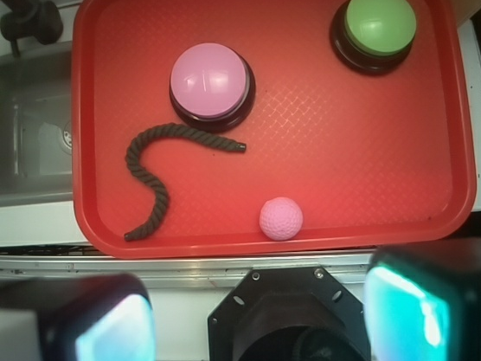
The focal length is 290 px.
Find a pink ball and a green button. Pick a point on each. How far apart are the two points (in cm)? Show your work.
Pink ball: pixel (281, 216), depth ≈ 26.8 cm
Green button: pixel (380, 20), depth ≈ 27.0 cm
Gap across the image ≈ 21.6 cm
Depth gap = 27.0 − 26.8 = 0.2 cm
Total distance = √(gap across the image² + depth gap²) = √(21.6² + 0.2²) = 21.6 cm
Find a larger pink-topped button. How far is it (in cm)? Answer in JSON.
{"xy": [208, 80], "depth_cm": 26.1}
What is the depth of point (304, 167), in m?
0.291
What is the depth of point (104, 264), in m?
0.284
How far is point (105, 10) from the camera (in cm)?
29.8
